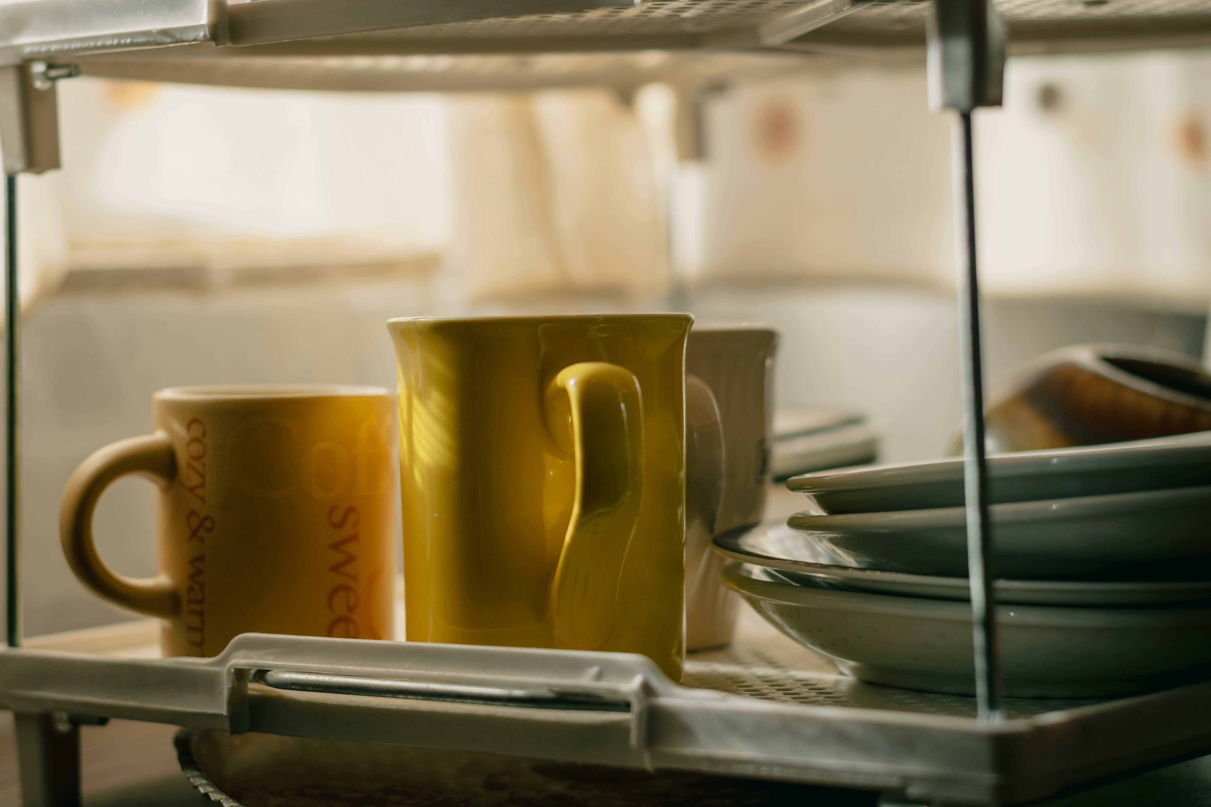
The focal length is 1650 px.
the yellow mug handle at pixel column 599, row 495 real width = 20 mm
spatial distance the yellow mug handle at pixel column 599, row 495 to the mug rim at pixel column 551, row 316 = 60 mm
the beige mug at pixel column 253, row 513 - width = 116 mm
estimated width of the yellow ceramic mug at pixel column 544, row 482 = 89 mm
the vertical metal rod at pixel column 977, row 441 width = 5 mm
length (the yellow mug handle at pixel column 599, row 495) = 89 mm
